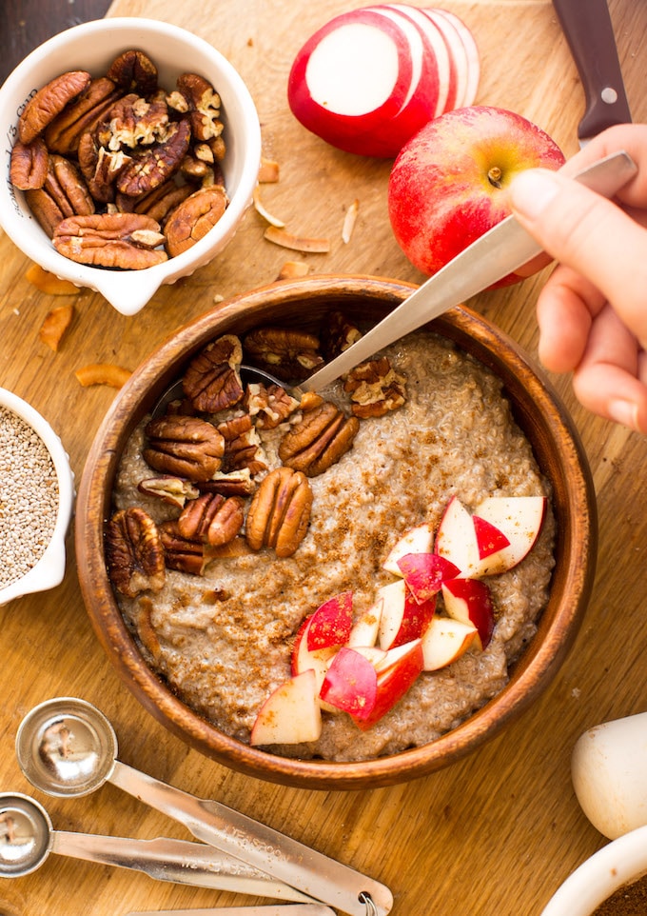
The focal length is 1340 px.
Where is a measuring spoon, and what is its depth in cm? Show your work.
Position in the image: (90, 760)
Edges: (22, 723), (387, 911)
Size in pixels = √((387 − 22)² + (911 − 723)²) = 411 px
Physical size ≈ 13.2 cm
Distance from the camera = focal length × physical size ÷ size in pixels = 1340 × 13.2 ÷ 411 = 43.0 cm
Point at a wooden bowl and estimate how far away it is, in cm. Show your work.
Position in the image: (529, 417)
Edges: (80, 505), (594, 543)
Size in pixels = √((594 − 80)² + (543 − 505)²) = 515 px
Physical size ≈ 15.2 cm
Distance from the camera = focal length × physical size ÷ size in pixels = 1340 × 15.2 ÷ 515 = 39.5 cm
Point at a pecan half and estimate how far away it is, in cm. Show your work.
Position in the image: (110, 240)
Edges: (54, 235), (165, 251)
Size in pixels = √((165 − 54)² + (251 − 235)²) = 112 px
Physical size ≈ 3.5 cm
Distance from the camera = focal length × physical size ÷ size in pixels = 1340 × 3.5 ÷ 112 = 41.9 cm
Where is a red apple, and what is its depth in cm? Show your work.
Position in the image: (460, 180)
Edges: (400, 245), (521, 117)
Size in pixels = √((521 − 400)² + (245 − 117)²) = 176 px
Physical size ≈ 5.3 cm
Distance from the camera = focal length × physical size ÷ size in pixels = 1340 × 5.3 ÷ 176 = 40.4 cm
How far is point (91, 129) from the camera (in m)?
0.422
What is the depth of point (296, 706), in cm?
39.6
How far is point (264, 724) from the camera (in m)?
0.397
